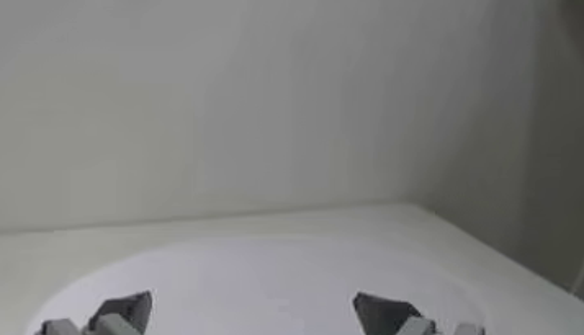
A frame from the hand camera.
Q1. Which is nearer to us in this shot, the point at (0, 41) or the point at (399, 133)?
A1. point at (0, 41)

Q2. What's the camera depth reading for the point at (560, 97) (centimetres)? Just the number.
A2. 77.8

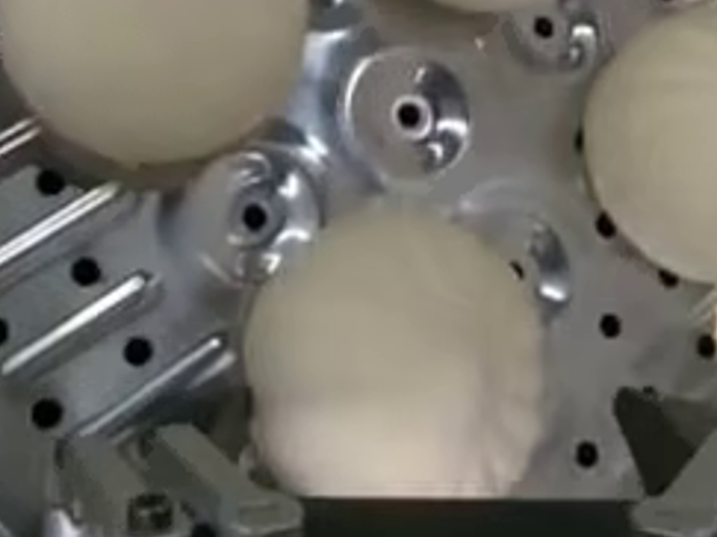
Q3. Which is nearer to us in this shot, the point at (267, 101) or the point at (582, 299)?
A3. point at (267, 101)

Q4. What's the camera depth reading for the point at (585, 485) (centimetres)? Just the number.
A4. 26.2

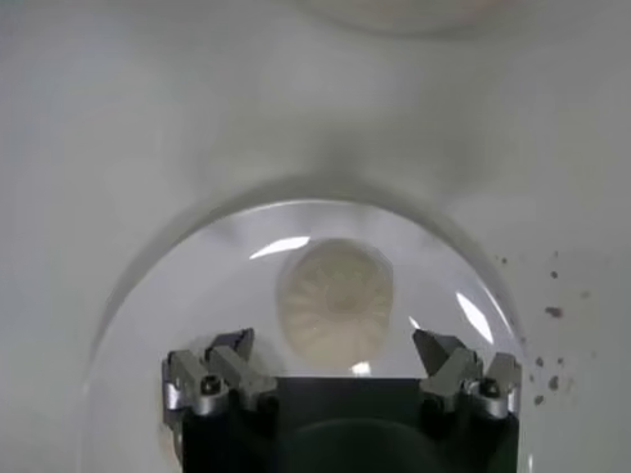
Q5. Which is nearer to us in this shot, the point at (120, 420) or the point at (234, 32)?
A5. point at (120, 420)

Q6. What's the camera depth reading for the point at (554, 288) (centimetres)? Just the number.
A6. 33.7

